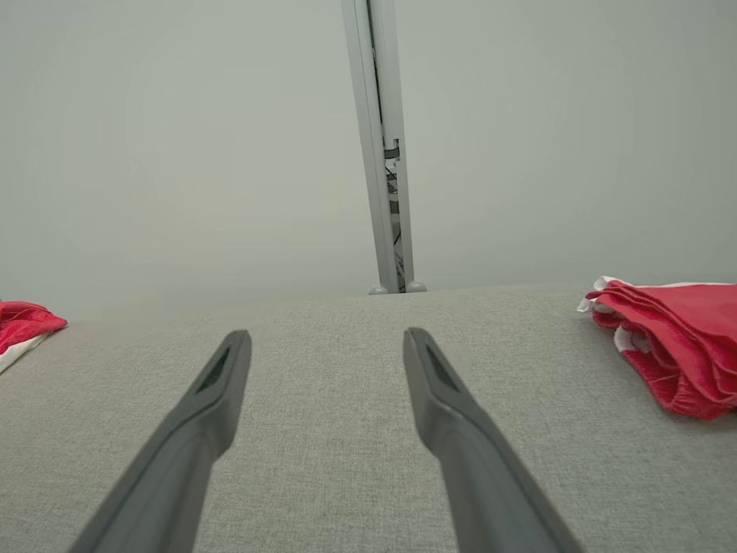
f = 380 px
> Give the depth of the spot at pixel (416,103) relative to the camera. Use millimeters. Digits only.
603
> Distance from camera to the spot at pixel (372,484): does it exceed 300 mm?
nope
> depth of the spot at pixel (147,147)
Use millimeters. Digits only.
649
> Which one is more in the foreground, the spot at pixel (544,357) or the spot at pixel (26,385)?
spot at pixel (544,357)
> Is the spot at pixel (327,166) out past 400 mm from the camera?
yep
